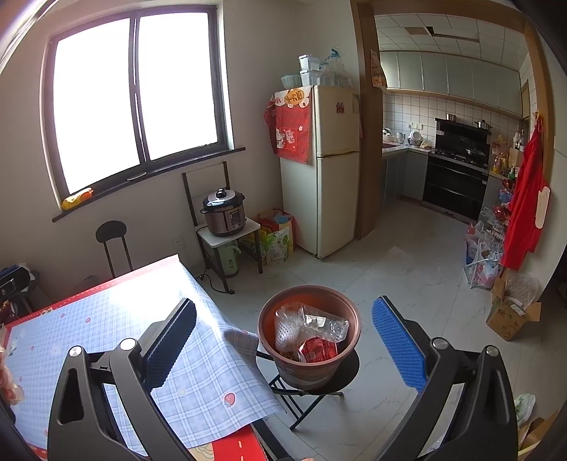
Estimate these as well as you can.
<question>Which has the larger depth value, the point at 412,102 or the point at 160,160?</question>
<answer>The point at 412,102.</answer>
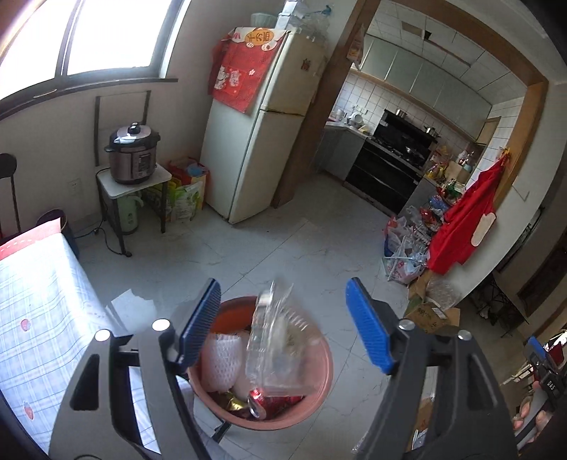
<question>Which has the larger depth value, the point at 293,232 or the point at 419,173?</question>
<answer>The point at 419,173.</answer>
